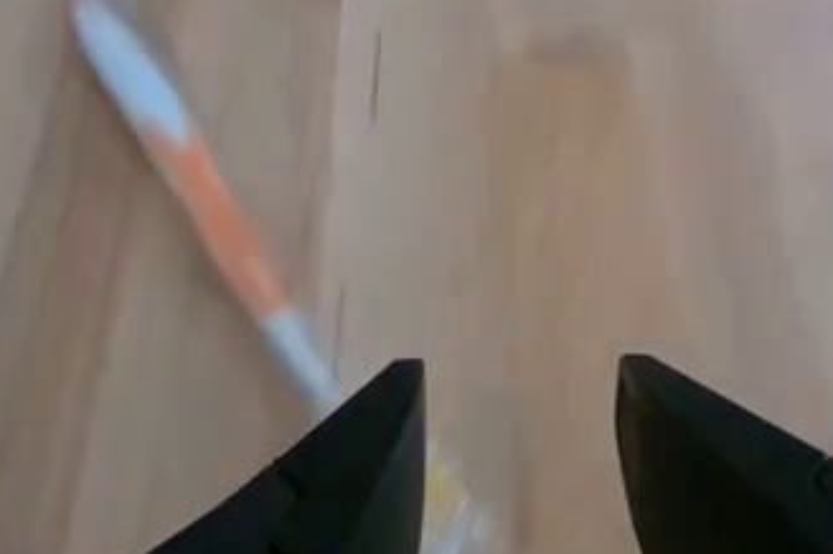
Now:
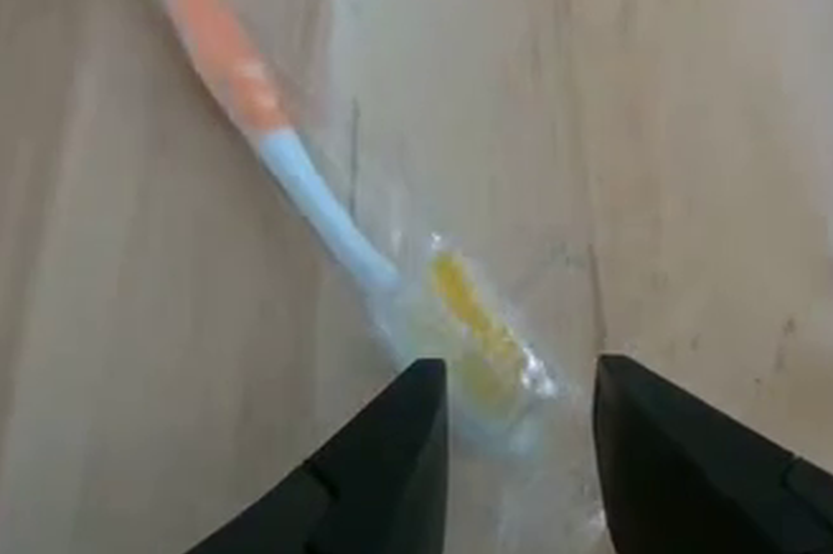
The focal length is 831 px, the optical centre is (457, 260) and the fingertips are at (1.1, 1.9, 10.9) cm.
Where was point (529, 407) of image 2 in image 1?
[458, 534]
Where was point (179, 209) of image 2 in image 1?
[199, 371]
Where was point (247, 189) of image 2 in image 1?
[251, 357]
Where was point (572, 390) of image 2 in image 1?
[493, 519]
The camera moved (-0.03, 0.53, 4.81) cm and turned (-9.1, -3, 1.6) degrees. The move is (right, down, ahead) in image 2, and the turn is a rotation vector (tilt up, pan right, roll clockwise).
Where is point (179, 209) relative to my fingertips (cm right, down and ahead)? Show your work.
In image 1: (199, 371)
Lens distortion: small
Corrected for the turn = (199, 371) rotated by (9.1, 3, -1.6) degrees = (249, 244)
Disparity in x = 249 − 179 = 70 px
Pixels from centre = 249 − 457 = -208 px
Depth = (focal length × move right − pixels from centre × move ahead) ÷ disparity = (831 × (-0.03) − (-208) × 4.81) ÷ 70 = (-24.93 − (-1000.48)) ÷ 70 = 975.55 ÷ 70 = 13.9 cm
Right of the camera = (x − centre x) × depth ÷ focal length = (179 − 457) × 13.9 ÷ 831 = -4.7 cm
Down from the camera = (y − centre y) × depth ÷ focal length = (209 − 260) × 13.9 ÷ 831 = -0.9 cm
From the fingertips = (right, down, depth) − fingertips = (-4.7, -0.9, 13.9) − (1.1, 1.9, 10.9) = (-5.8, -2.8, 3.0) cm
Between the fingers? no
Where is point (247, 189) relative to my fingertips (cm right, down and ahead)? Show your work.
In image 1: (251, 357)
Lens distortion: small
Corrected for the turn = (251, 357) rotated by (9.1, 3, -1.6) degrees = (299, 229)
Disparity in x = 299 − 247 = 52 px
Pixels from centre = 299 − 457 = -158 px
Depth = (focal length × move right − pixels from centre × move ahead) ÷ disparity = (831 × (-0.03) − (-158) × 4.81) ÷ 52 = (-24.93 − (-759.98)) ÷ 52 = 735.05 ÷ 52 = 14.1 cm
Right of the camera = (x − centre x) × depth ÷ focal length = (247 − 457) × 14.1 ÷ 831 = -3.6 cm
Down from the camera = (y − centre y) × depth ÷ focal length = (189 − 260) × 14.1 ÷ 831 = -1.2 cm
From the fingertips = (right, down, depth) − fingertips = (-3.6, -1.2, 14.1) − (1.1, 1.9, 10.9) = (-4.7, -3.1, 3.2) cm
Between the fingers? no
